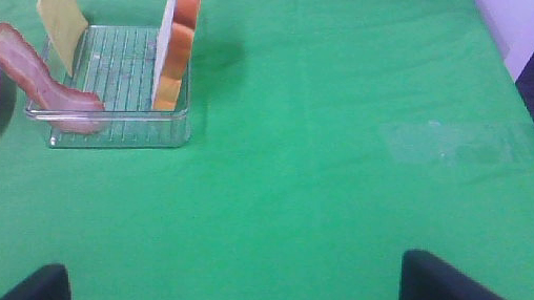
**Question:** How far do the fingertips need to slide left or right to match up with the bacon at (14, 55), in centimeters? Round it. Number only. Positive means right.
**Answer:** -16

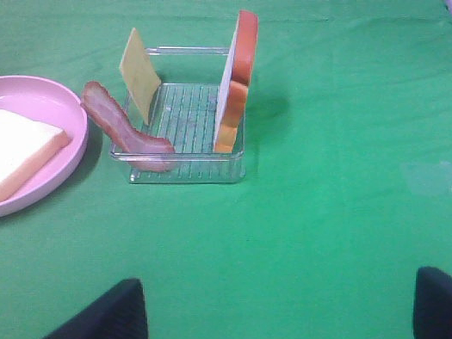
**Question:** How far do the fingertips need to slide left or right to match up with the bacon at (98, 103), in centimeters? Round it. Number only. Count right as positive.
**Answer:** -16

